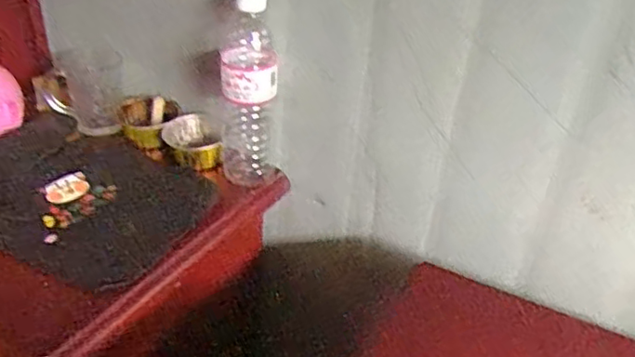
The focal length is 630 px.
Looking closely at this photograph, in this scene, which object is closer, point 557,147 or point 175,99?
point 557,147

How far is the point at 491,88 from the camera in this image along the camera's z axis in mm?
593

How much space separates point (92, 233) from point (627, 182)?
20.22 inches

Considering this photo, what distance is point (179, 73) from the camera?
75.1 cm

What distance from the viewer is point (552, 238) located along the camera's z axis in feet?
1.989

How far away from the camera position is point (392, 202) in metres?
0.706

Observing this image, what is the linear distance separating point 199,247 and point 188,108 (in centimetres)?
21.4

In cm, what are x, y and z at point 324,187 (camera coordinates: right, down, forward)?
(0.8, 1.0, 73.2)

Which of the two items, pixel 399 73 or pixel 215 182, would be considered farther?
pixel 215 182

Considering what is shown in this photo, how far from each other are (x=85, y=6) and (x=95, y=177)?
7.29 inches

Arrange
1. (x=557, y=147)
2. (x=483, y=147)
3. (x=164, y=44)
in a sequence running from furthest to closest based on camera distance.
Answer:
(x=164, y=44) → (x=483, y=147) → (x=557, y=147)

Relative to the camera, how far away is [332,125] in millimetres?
700

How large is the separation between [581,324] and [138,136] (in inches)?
20.67

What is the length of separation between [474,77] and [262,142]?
23.6 centimetres

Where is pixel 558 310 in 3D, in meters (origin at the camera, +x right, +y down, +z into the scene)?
(0.239, 0.131, 0.636)

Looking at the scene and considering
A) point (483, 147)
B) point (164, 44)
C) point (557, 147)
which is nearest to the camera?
point (557, 147)

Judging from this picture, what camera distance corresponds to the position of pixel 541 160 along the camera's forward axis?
581 millimetres

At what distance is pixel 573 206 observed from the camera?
22.83 inches

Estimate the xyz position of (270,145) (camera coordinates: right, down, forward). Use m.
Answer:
(-0.054, -0.037, 0.717)

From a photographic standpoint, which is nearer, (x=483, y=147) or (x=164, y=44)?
(x=483, y=147)

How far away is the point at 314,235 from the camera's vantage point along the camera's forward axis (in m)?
0.750

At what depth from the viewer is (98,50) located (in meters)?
0.731

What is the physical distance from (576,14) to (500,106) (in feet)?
0.383
